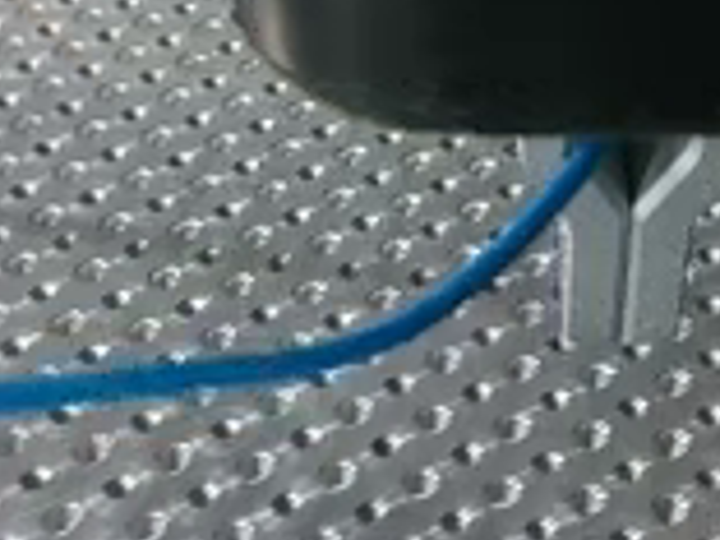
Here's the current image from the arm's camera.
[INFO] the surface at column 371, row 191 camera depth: 41.8cm
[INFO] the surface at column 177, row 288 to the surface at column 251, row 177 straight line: 4.9cm
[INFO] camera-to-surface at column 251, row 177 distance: 42.3cm
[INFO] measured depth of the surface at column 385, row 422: 35.3cm
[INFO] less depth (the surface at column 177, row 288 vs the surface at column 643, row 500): the surface at column 643, row 500
